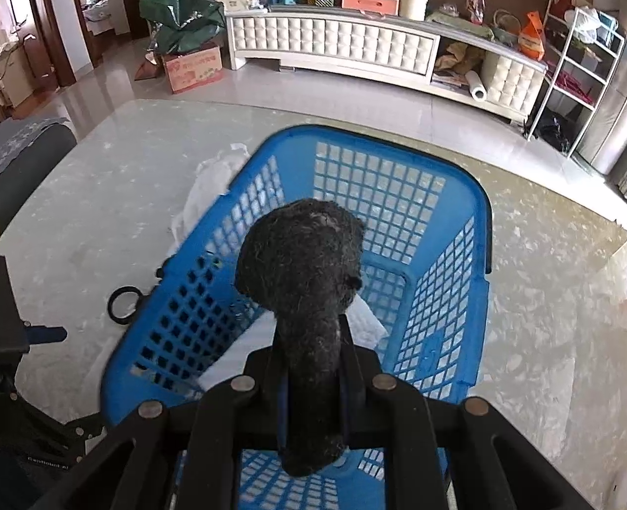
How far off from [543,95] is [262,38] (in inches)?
58.28

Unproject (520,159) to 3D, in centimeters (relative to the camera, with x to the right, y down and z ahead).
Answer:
(94.2, -42.6, 109.0)

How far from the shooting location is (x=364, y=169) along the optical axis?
0.717 ft

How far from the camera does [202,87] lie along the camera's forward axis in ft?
4.401

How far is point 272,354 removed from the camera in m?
0.092

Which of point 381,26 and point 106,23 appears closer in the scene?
point 381,26

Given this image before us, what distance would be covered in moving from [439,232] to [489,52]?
1568mm

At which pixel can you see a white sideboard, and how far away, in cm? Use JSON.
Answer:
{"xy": [334, 39], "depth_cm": 118.2}

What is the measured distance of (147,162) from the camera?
39.0cm

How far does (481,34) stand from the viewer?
3.063ft

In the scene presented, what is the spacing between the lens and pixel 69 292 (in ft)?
0.886

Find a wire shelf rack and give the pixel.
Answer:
[577, 68]

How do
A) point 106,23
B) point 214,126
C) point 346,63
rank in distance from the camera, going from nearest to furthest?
point 214,126, point 346,63, point 106,23

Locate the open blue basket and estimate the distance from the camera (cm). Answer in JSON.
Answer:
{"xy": [457, 256], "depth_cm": 20.1}

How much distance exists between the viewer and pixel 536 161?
1094mm

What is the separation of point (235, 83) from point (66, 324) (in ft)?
4.828

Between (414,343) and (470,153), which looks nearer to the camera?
(414,343)

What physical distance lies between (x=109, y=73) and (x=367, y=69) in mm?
2056

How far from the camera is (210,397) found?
0.069m

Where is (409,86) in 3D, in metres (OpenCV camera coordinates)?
(0.475, -0.829, 1.276)
